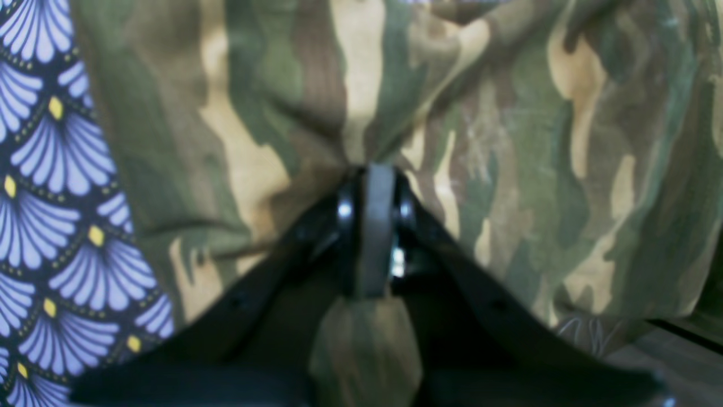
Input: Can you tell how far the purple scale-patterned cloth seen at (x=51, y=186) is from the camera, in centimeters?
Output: roughly 8.5 cm
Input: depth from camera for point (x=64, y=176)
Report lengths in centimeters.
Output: roughly 8.6 cm
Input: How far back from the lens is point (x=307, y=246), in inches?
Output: roughly 3.3 in
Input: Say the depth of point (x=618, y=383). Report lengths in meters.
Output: roughly 0.043 m
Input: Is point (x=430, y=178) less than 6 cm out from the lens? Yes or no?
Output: no
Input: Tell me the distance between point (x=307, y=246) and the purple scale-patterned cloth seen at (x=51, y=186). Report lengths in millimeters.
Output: roughly 75 mm
